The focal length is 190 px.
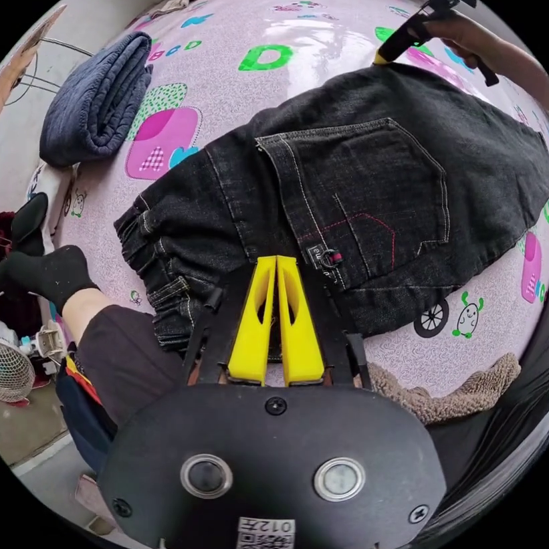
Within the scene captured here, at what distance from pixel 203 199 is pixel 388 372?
0.772 feet

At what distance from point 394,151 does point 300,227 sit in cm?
11.6

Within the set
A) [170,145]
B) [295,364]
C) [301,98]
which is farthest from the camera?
[170,145]

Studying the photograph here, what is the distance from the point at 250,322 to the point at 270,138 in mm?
142

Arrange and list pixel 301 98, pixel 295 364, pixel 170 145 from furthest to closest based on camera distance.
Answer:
pixel 170 145
pixel 301 98
pixel 295 364

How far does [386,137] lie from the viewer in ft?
0.410

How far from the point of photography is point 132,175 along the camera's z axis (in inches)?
7.06

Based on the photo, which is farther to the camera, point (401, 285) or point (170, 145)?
point (170, 145)

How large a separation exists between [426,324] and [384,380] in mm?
71

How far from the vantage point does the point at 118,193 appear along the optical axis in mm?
184

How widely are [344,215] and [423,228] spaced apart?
7.8 cm

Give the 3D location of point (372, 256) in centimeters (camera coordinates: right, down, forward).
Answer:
(8.0, -1.4, 14.1)

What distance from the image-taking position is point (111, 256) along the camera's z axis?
19.3 cm

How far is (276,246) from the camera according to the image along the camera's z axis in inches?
6.19

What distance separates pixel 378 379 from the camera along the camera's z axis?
0.449 ft

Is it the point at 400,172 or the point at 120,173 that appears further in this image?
the point at 120,173

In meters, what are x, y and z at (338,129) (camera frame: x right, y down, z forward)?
(0.058, -0.128, 0.131)

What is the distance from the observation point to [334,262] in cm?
14.2

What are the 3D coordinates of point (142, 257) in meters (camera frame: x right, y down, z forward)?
(-0.124, -0.015, 0.149)

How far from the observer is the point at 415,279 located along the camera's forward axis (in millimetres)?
135

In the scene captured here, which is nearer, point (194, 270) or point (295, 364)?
point (295, 364)

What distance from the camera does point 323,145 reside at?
0.134 m

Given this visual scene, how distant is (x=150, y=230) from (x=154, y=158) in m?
0.113
